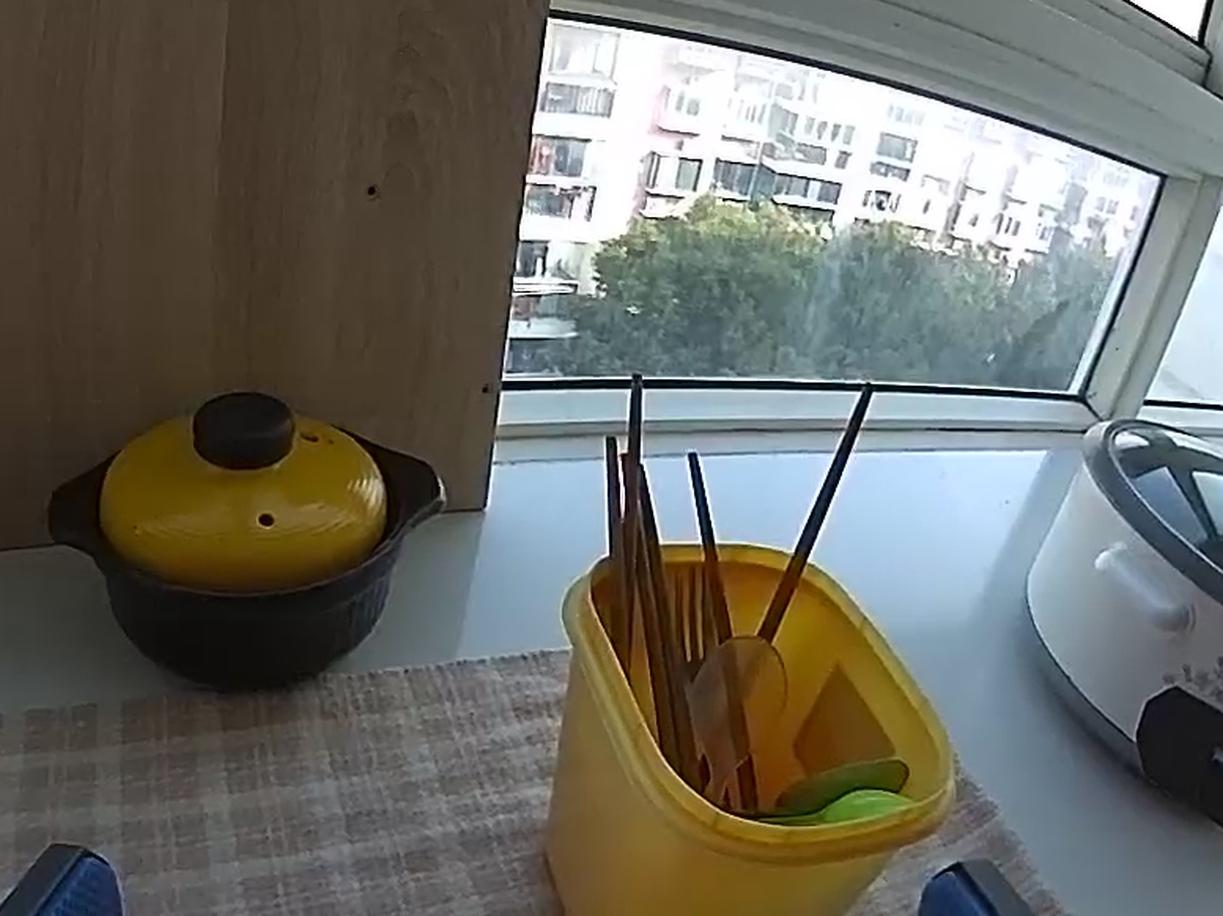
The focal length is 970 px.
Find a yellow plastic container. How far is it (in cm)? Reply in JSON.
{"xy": [693, 910], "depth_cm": 29.5}
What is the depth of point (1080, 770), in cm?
51.0
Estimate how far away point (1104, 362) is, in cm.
93.0
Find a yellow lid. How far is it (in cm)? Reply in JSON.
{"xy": [238, 498], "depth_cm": 43.4}
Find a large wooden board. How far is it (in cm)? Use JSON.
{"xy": [73, 136], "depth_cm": 42.3}
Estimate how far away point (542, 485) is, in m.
0.68
